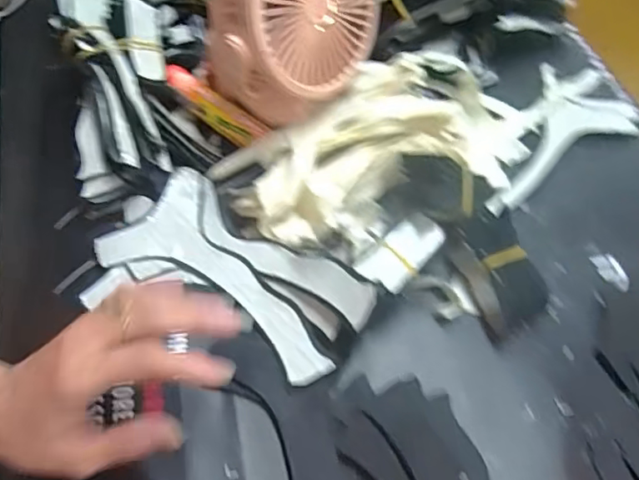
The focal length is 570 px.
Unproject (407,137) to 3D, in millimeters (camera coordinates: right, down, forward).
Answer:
(66, -78, 435)

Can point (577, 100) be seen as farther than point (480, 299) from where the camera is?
Yes

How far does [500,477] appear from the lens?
355mm

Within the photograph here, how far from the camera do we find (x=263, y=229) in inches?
16.42

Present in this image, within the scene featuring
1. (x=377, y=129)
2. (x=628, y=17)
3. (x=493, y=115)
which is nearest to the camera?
(x=377, y=129)

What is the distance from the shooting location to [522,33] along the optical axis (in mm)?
538

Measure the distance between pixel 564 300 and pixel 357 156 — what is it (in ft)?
0.588

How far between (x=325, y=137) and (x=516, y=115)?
18.0cm

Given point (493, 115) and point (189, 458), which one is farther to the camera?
point (493, 115)

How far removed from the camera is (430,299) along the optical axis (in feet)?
1.355

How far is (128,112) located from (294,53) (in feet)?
0.434

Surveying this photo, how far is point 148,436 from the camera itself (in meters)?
0.285

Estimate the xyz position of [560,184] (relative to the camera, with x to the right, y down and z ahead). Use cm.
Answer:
(19.4, -4.6, 48.2)

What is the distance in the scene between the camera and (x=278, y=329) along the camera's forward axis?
0.375 metres

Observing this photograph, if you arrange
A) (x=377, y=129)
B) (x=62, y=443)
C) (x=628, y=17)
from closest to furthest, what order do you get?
(x=62, y=443), (x=377, y=129), (x=628, y=17)

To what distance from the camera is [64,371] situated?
0.272 metres

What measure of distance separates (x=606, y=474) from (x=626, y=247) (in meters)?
0.177

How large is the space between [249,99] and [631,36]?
1850mm

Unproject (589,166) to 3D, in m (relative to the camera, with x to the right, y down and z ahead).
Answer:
(0.226, -0.062, 0.500)

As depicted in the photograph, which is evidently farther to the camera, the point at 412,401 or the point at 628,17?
the point at 628,17

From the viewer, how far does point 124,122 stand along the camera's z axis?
0.415 m

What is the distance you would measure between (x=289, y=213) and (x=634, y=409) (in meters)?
0.256

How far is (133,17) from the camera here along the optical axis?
1.482 feet
